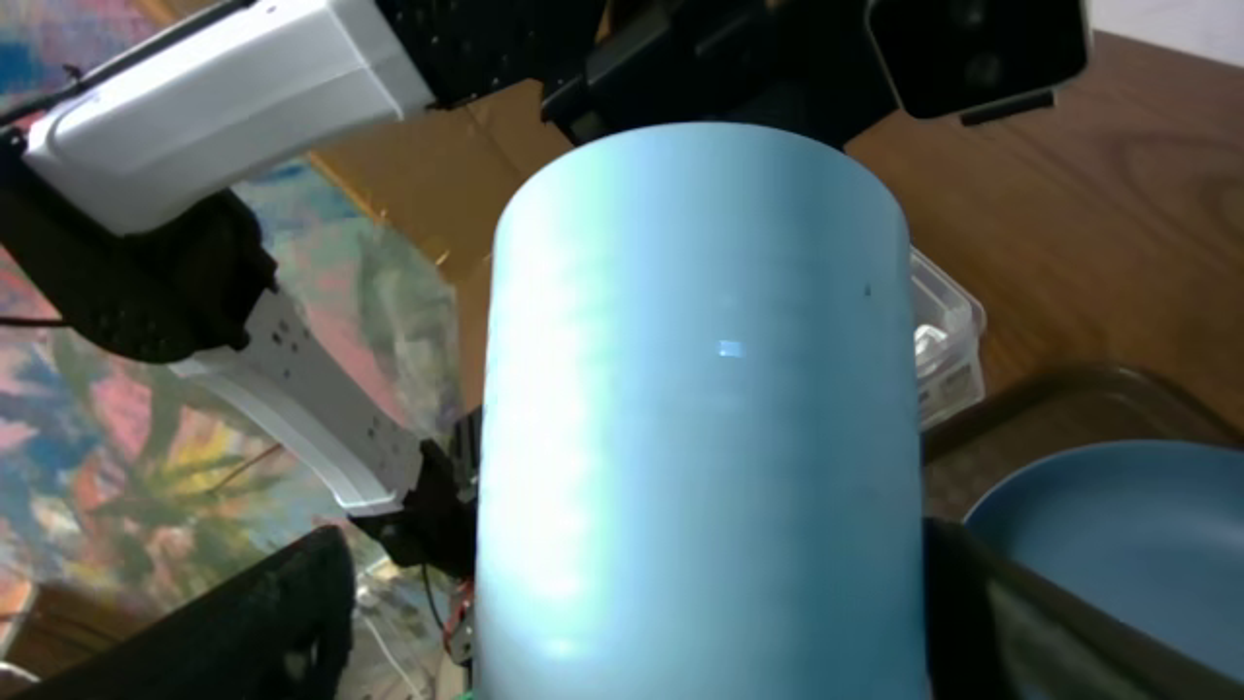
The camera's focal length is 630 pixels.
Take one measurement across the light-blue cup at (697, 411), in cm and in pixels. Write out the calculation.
Actual size ≈ 6.0 cm
Edge pixels: (486, 411), (916, 411)
Size in the image = 916 − 486 = 430 px
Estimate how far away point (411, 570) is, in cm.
53.9
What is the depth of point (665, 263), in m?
0.08
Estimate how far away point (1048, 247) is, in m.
0.50
